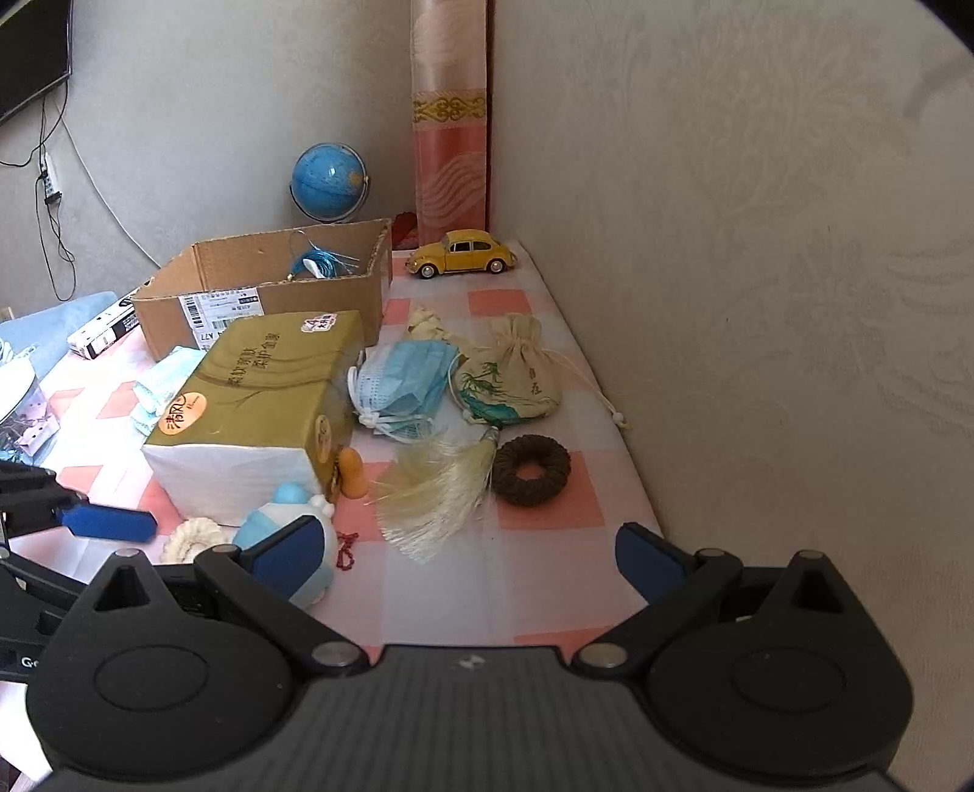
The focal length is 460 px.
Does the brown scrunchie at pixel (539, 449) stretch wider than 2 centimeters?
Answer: Yes.
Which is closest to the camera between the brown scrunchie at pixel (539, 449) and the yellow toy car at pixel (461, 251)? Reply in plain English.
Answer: It looks like the brown scrunchie is nearer.
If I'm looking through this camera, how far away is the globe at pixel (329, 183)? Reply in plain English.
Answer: The camera is 97.0 centimeters from the globe at pixel (329, 183).
